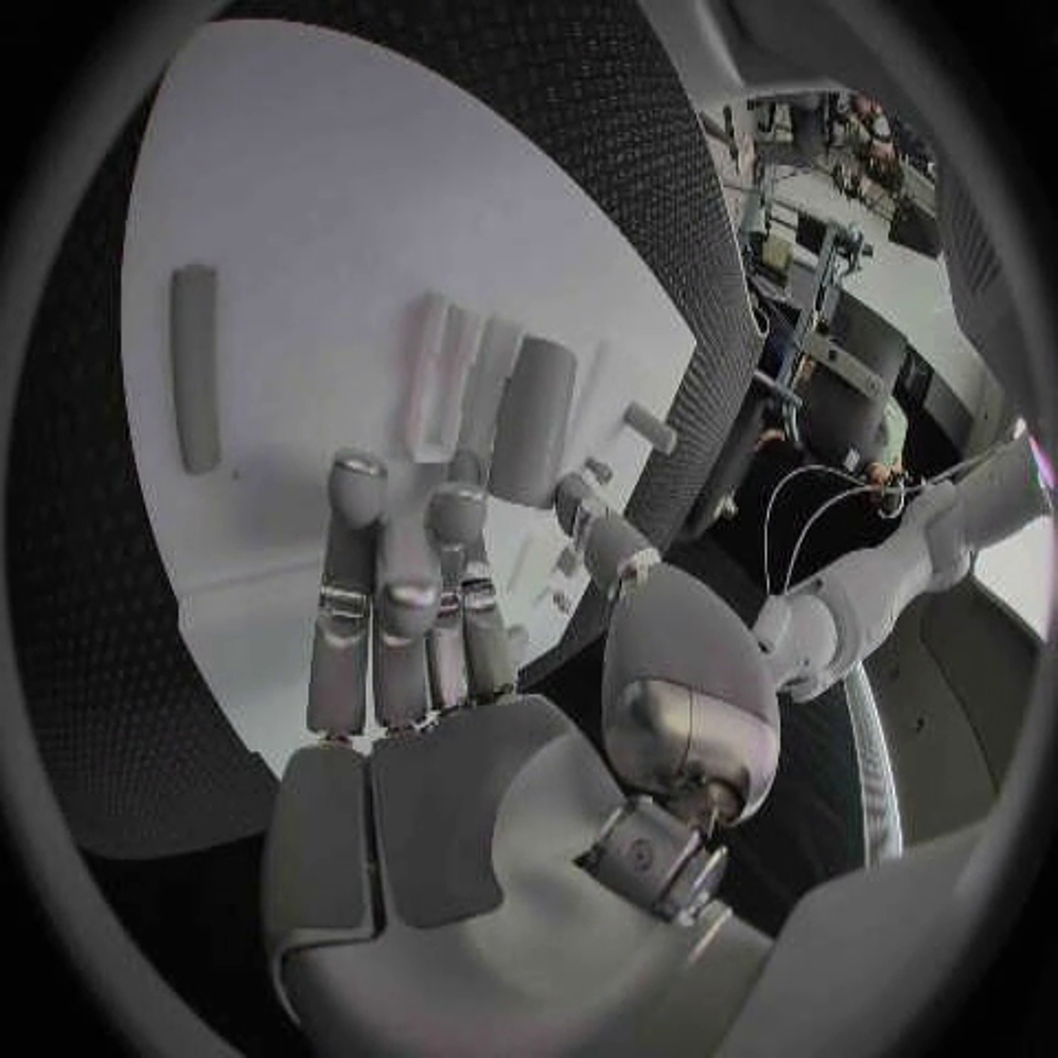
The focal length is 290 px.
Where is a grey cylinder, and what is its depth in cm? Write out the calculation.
Pixel: (534, 408)
Edge pixels: (498, 416), (565, 427)
Size in the image = √((565 − 498)² + (427 − 416)²) = 68 px
Actual size ≈ 3.0 cm
Distance = focal length × actual size / size in the image = 290 × 3.0 / 68 = 12.8 cm
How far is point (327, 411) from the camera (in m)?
0.094
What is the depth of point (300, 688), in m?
0.147
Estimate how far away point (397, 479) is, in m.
0.130
